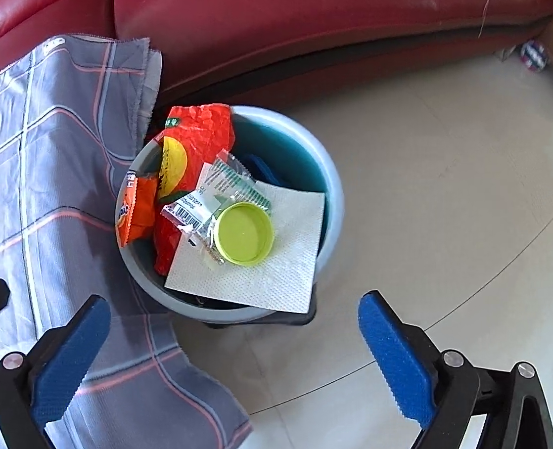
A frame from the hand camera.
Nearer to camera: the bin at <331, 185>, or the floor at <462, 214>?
bin
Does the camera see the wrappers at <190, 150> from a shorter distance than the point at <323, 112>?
Yes
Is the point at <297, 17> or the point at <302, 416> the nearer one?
point at <297, 17>
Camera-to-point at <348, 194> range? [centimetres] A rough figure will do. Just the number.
75
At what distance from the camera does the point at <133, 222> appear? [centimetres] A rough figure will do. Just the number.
26
